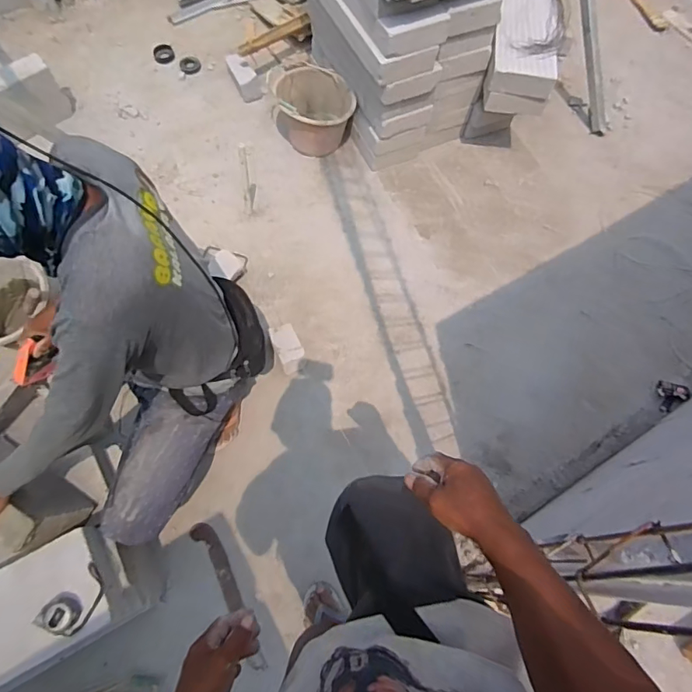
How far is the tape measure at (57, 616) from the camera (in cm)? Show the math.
Edges: (75, 594), (47, 632)
Physical size ≈ 9.4 cm
Apparent size = √((75 - 47)² + (632 - 594)²) = 47 px
Focal length ≈ 480 px
Depth = focal length · physical size / apparent size = 480 · 9.4 / 47 = 96.0 cm
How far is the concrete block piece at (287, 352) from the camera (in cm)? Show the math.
Edges: (275, 328), (296, 372)
Physical size ≈ 15.1 cm
Apparent size = √((296 - 275)² + (372 - 328)²) = 49 px
Depth = focal length · physical size / apparent size = 480 · 15.1 / 49 = 147.9 cm
